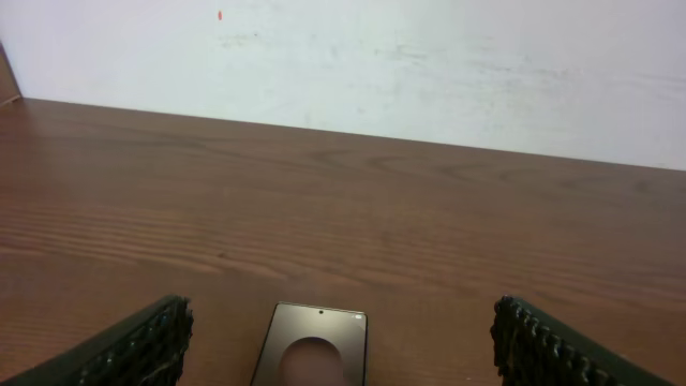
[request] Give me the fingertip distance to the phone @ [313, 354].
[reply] Estimated at 0.185 metres.
